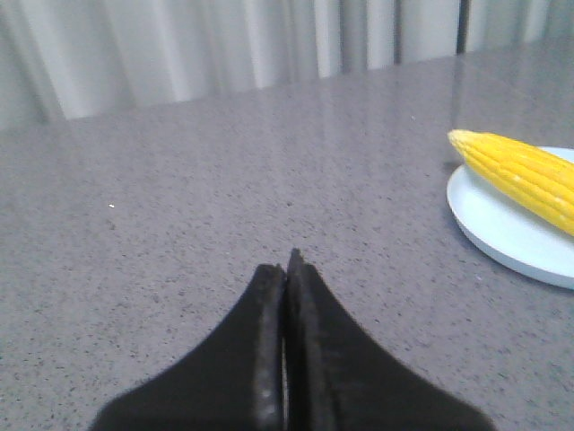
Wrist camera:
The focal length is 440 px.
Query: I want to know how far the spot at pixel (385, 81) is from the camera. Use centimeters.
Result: 68.9cm from the camera.
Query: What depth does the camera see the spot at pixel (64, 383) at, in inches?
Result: Estimated at 11.5in.
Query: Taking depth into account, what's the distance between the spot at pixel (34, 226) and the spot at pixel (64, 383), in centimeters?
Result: The distance is about 21.4cm.
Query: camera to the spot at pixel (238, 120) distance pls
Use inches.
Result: The spot at pixel (238, 120) sits about 24.6in away.
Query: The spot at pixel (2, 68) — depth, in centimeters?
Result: Looks like 65.0cm.
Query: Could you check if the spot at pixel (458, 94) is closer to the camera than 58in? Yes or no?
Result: Yes
